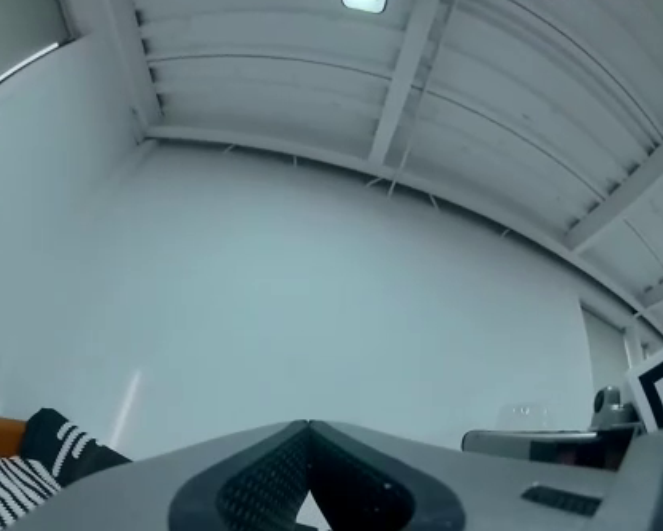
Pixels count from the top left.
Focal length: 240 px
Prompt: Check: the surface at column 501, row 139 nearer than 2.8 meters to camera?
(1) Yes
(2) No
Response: (1)

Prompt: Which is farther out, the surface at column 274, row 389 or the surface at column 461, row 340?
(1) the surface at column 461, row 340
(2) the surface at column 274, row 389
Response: (1)

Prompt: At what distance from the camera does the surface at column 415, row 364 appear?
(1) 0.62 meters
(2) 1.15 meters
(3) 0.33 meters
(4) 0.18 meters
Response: (2)

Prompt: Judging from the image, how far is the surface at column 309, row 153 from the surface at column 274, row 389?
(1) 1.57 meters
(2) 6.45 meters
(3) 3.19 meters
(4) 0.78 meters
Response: (1)

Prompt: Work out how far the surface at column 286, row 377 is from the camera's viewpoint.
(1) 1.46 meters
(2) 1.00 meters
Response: (2)

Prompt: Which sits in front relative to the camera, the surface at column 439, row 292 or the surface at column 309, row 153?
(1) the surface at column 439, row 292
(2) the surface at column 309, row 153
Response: (1)

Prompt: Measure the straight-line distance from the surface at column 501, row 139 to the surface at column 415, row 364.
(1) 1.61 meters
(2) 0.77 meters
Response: (1)

